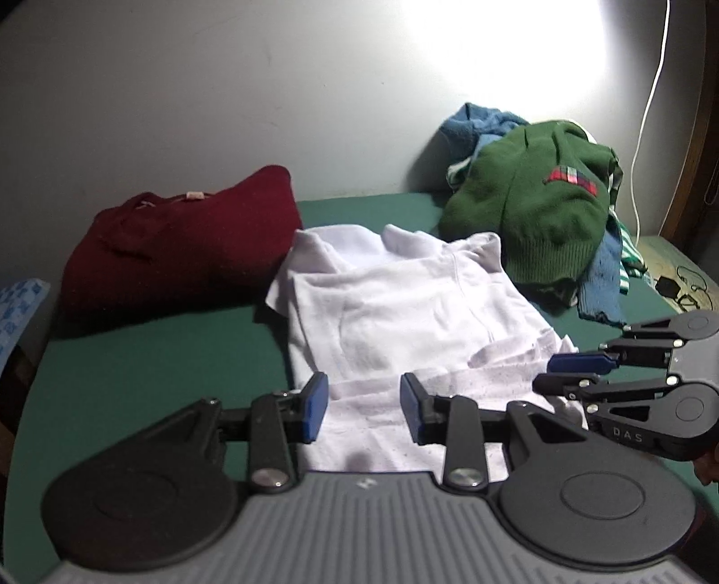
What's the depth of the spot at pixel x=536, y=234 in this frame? 325 mm
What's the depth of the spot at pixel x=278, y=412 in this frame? 91 mm
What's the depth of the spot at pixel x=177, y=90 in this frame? 325 mm
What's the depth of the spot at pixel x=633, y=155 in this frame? 684 mm
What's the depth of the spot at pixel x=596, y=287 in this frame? 334 mm
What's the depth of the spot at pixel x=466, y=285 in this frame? 311 mm
